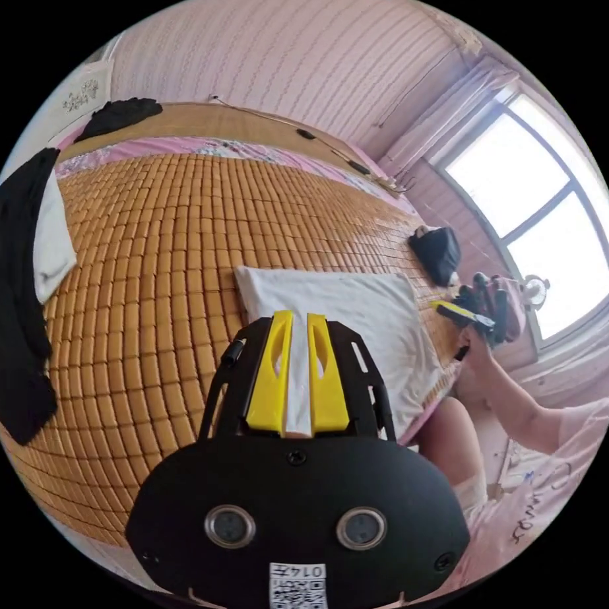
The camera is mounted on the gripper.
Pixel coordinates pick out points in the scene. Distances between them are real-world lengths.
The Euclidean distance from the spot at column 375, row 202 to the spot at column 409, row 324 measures 64.1 centimetres.
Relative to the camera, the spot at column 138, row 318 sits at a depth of 19.6 centimetres.
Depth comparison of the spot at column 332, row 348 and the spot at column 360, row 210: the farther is the spot at column 360, row 210.
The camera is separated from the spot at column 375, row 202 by 78.6 centimetres.
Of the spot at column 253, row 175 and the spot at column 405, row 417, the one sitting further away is the spot at column 253, row 175.
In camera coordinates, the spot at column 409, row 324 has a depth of 45.5 centimetres.
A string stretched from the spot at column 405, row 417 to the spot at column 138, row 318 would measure 52.0 centimetres.
